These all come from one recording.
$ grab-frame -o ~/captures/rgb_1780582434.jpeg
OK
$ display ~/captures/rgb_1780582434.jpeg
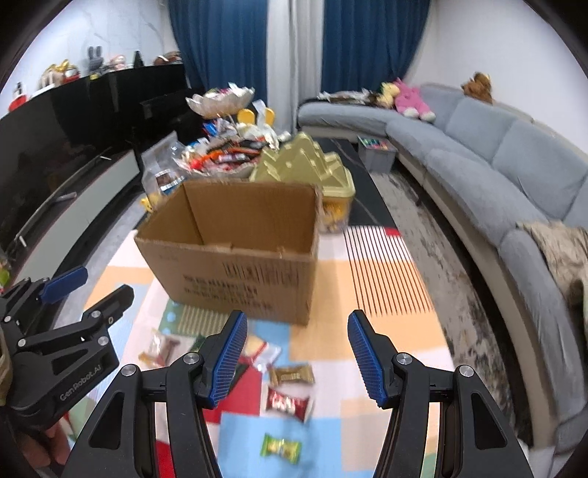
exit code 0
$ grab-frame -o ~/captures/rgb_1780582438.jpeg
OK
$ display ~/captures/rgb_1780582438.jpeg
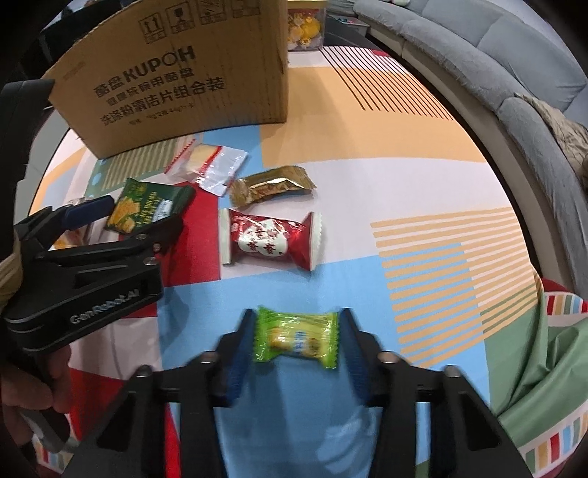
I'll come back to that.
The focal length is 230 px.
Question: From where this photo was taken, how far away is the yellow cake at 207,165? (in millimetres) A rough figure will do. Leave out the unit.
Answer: 153

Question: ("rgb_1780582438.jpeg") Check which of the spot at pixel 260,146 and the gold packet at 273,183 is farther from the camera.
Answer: spot at pixel 260,146

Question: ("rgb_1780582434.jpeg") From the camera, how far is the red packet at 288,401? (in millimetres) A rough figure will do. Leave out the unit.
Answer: 227

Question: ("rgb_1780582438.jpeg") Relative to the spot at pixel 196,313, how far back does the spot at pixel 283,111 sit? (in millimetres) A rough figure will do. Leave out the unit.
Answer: 42

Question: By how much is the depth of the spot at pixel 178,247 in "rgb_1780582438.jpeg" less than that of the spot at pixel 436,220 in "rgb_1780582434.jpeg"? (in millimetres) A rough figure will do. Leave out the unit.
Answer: 1038

